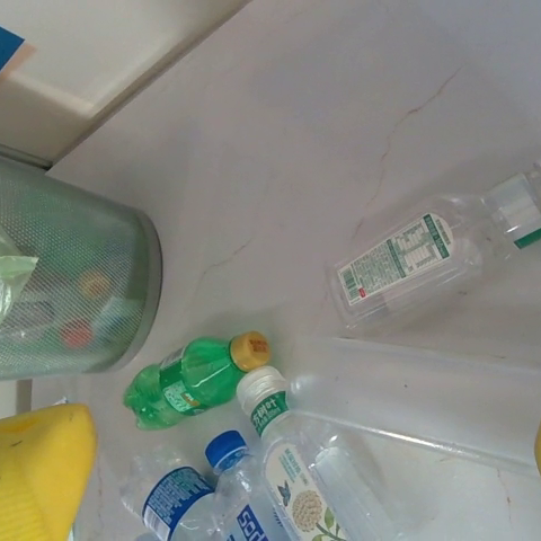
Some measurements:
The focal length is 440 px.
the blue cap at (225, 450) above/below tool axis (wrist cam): down: 21.5 cm
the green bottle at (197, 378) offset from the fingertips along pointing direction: 21.5 cm
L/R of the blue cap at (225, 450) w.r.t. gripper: left
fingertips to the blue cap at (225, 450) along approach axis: 18.1 cm
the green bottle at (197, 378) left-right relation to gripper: left
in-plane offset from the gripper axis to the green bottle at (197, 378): left: 9.6 cm, down: 17.0 cm
